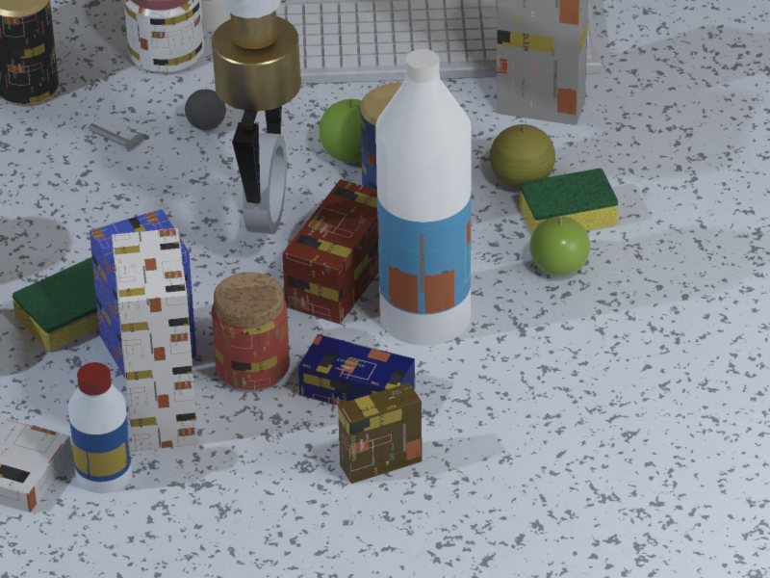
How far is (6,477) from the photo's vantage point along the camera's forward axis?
2954mm

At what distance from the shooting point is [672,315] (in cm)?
314.2

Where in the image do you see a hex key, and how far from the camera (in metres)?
(115, 137), 3.353 metres

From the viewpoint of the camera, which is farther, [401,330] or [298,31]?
[298,31]

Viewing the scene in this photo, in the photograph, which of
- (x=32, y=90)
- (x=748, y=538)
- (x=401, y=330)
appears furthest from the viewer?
(x=32, y=90)

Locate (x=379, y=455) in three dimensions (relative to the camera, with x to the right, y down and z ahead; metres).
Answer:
(-0.005, 0.152, 2.966)

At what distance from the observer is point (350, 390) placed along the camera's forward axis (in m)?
3.034

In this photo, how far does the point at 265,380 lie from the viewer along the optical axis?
3.060 meters

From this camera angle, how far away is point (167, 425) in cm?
299.6

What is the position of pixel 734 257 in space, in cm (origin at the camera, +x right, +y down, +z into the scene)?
(34.6, -3.1, 320.5)

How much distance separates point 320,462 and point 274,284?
17.6 centimetres

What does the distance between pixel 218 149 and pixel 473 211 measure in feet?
0.922

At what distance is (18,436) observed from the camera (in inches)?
117.88

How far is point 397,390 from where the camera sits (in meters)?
2.953

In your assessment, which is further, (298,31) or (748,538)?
(298,31)

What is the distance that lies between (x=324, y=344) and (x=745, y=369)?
1.315ft

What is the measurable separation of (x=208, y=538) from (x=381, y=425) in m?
0.187

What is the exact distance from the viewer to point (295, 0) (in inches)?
139.36
